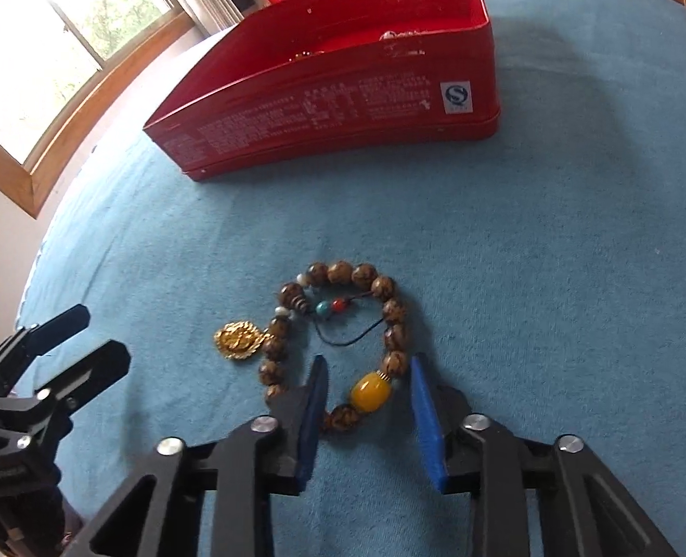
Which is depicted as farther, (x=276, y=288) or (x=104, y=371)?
(x=276, y=288)

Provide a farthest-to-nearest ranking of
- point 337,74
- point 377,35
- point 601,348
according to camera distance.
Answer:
point 377,35, point 337,74, point 601,348

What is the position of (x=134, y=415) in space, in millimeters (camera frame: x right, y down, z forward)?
(-144, 92, 170)

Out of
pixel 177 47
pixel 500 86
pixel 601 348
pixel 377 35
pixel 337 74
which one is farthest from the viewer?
pixel 177 47

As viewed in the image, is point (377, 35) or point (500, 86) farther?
point (377, 35)

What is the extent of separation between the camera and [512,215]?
0.435 ft

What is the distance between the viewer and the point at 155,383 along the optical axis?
6.82 inches

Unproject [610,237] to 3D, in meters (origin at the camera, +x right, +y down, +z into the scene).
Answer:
(0.122, -0.019, 0.108)

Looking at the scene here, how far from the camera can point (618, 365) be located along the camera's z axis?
8.9cm

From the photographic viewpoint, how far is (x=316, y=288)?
15.2 cm

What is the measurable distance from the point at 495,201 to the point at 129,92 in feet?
6.08

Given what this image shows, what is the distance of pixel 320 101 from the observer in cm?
15.7

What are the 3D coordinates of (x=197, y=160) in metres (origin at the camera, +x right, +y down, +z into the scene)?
(-0.115, -0.092, 0.221)

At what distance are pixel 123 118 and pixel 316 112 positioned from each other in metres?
0.75

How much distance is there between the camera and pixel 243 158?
0.697ft

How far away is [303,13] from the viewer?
27.5 cm

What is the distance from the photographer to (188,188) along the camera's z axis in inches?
9.74

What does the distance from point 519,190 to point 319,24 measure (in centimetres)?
31.9

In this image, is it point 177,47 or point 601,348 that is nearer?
point 601,348

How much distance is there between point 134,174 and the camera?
32.9cm

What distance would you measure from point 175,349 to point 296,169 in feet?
0.45

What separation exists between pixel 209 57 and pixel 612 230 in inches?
14.06

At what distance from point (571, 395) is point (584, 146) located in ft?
0.44
